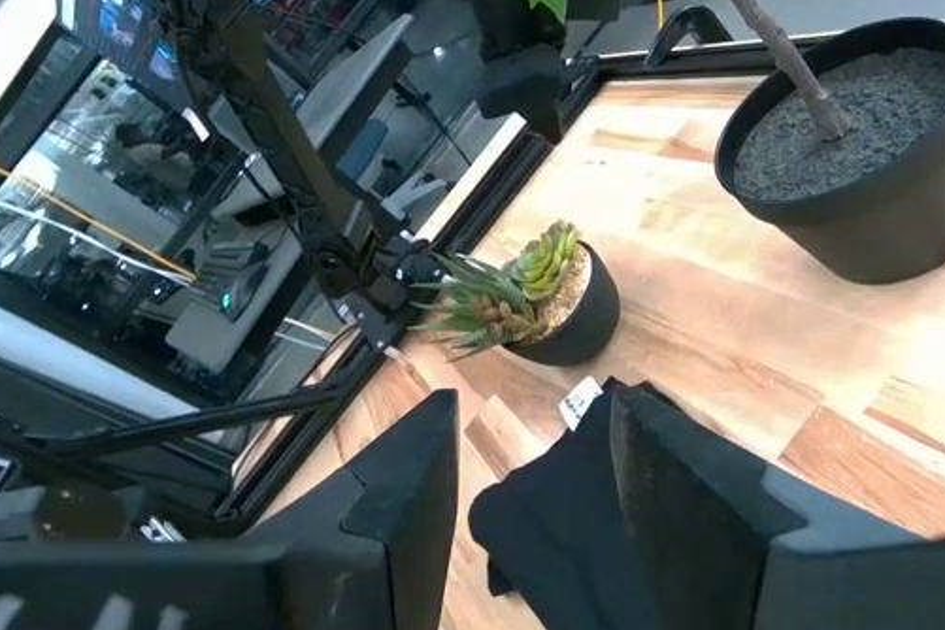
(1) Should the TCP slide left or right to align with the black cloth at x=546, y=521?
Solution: right
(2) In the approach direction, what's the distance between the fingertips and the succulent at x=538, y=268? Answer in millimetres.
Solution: about 350 millimetres
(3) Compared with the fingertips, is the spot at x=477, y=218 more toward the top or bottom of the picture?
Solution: top
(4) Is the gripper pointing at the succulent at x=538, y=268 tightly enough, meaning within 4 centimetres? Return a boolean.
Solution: false
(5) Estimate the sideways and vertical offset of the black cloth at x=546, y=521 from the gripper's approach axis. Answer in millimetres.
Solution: 28 millimetres right, 211 millimetres down
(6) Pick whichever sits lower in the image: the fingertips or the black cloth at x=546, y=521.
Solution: the black cloth at x=546, y=521
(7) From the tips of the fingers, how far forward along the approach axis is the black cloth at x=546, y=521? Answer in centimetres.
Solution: about 22.4 centimetres
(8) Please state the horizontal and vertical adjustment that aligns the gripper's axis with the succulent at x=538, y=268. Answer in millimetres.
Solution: 29 millimetres right, 80 millimetres down
